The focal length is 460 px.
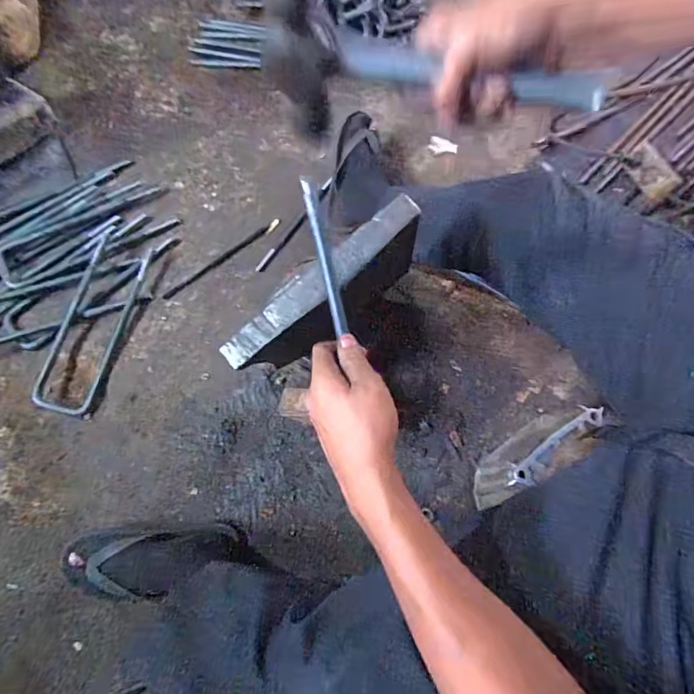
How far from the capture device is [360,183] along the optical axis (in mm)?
988

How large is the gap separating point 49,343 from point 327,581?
695 mm

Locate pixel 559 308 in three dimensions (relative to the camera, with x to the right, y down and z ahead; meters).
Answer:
(0.423, -0.076, 0.909)

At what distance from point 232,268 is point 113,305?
24.7 cm

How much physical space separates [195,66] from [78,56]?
1.007ft

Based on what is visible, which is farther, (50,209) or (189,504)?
(50,209)

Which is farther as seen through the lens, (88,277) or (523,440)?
(88,277)

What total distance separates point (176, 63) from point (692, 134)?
1276 millimetres

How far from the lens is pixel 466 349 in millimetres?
918

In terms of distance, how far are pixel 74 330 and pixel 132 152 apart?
0.463 metres

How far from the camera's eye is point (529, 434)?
2.736 ft

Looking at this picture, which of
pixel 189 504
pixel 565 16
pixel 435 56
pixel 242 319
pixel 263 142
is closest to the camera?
pixel 565 16

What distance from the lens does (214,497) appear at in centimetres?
79.0

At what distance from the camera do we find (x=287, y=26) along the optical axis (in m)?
1.184

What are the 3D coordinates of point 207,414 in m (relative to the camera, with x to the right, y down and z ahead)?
(-0.257, 0.125, 0.845)

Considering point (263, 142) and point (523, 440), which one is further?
point (263, 142)

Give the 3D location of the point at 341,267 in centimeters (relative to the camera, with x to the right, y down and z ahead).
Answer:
(-0.7, -9.7, 55.8)

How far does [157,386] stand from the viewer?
868mm

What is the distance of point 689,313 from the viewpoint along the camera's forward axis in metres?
0.825

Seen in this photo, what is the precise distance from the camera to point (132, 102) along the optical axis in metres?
1.141

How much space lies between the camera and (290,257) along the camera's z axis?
96.2 centimetres

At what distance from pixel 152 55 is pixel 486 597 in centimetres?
141.9

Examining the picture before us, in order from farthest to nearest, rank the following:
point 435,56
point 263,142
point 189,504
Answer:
1. point 263,142
2. point 189,504
3. point 435,56
